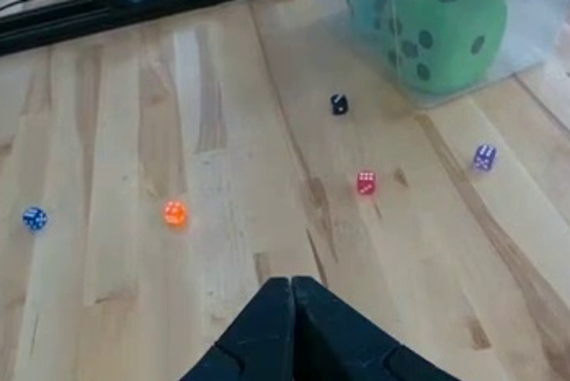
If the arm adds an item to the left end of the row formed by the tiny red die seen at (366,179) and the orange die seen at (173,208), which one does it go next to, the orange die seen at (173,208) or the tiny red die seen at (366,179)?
the orange die

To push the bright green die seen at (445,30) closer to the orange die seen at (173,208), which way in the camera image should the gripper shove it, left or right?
left

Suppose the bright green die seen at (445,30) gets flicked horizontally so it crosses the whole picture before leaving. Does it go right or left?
left

